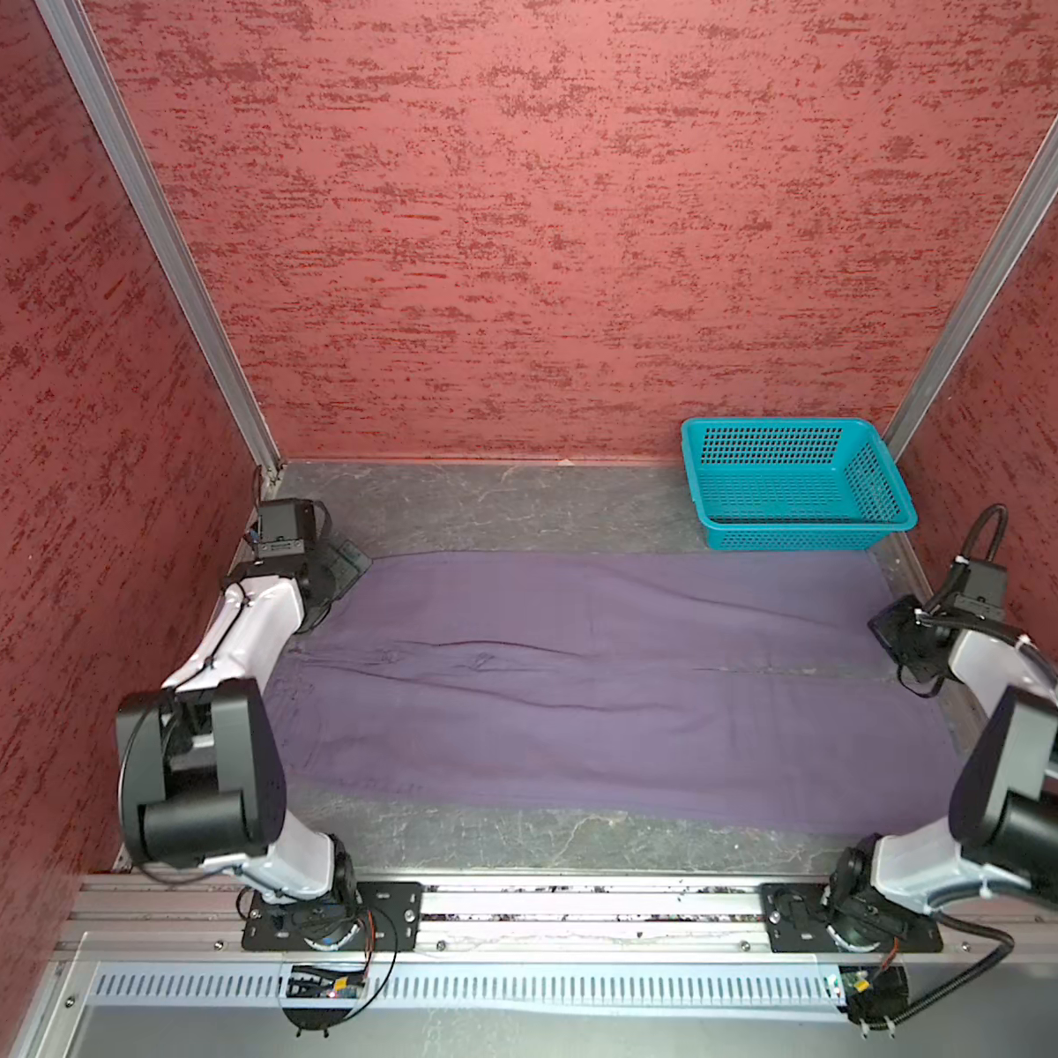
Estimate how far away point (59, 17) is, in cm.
71.0
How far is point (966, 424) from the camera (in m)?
1.04
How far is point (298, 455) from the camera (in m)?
1.27
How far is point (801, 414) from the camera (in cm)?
119.3
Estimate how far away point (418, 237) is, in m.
0.92
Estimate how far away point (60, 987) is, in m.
0.72
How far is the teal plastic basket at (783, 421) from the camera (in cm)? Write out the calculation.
Opposite edges: (682, 420), (884, 422)
Physical span: about 37.1 cm
Span in pixels = sqrt((884 - 682)^2 + (422 - 420)^2) = 202 px
Focal length: about 640 px
Distance = focal length * physical span / span in pixels = 640 * 37.1 / 202 = 117.5 cm
